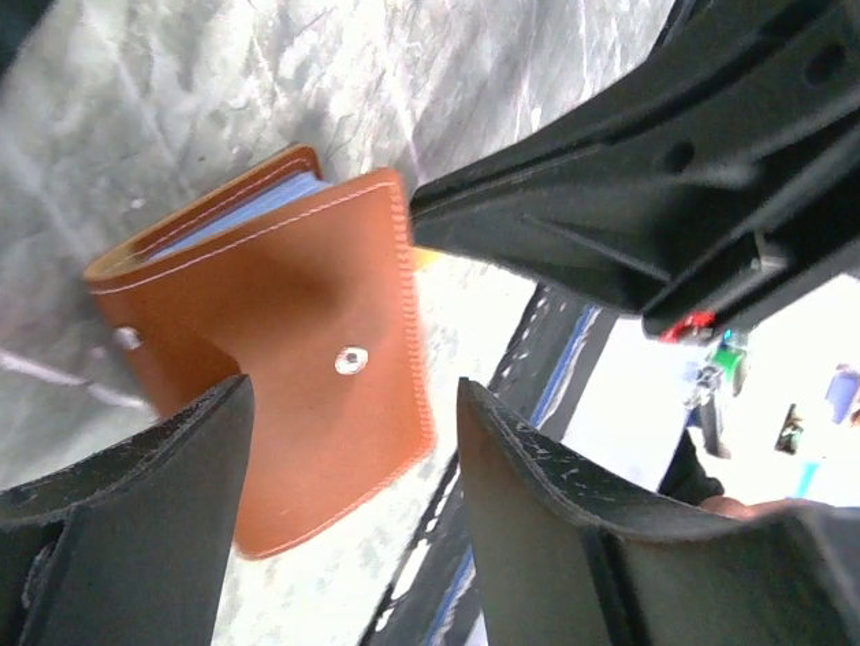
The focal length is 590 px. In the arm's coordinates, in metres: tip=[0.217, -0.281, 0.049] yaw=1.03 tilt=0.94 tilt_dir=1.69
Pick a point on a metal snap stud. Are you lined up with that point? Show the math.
Metal snap stud: pixel (352, 357)
Where the gripper would land, going straight down: (300, 366)
Error right in the image ~ 0.016 m
Error up in the image ~ -0.002 m
Image right, in the arm's axes = (cos(yaw), sin(yaw)) = (cos(1.03), sin(1.03)) = (0.515, 0.857)
Image up, in the arm's axes = (-sin(yaw), cos(yaw)) = (-0.857, 0.515)
Move = error right * image right + error up * image up = 0.016 * (0.515, 0.857) + (-0.002) * (-0.857, 0.515) = (0.010, 0.013) m
New position = tip + move = (0.217, -0.281) + (0.010, 0.013) = (0.227, -0.268) m
Length of the move = sqrt(0.010**2 + 0.013**2) = 0.016 m
Lined up (within 0.02 m)? 0.016 < 0.02, so yes
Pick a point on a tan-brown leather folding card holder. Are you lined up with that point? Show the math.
Tan-brown leather folding card holder: pixel (260, 289)
Where the gripper would land, going straight down: (300, 366)
Error right in the image ~ -0.011 m
Error up in the image ~ 0.025 m
Image right, in the arm's axes = (cos(yaw), sin(yaw)) = (cos(1.03), sin(1.03)) = (0.515, 0.857)
Image up, in the arm's axes = (-sin(yaw), cos(yaw)) = (-0.857, 0.515)
Move = error right * image right + error up * image up = -0.011 * (0.515, 0.857) + 0.025 * (-0.857, 0.515) = (-0.027, 0.003) m
New position = tip + move = (0.217, -0.281) + (-0.027, 0.003) = (0.190, -0.278) m
Length of the move = sqrt((-0.027)**2 + 0.003**2) = 0.027 m
Lined up (within 0.02 m)? 0.027 >= 0.02, so no
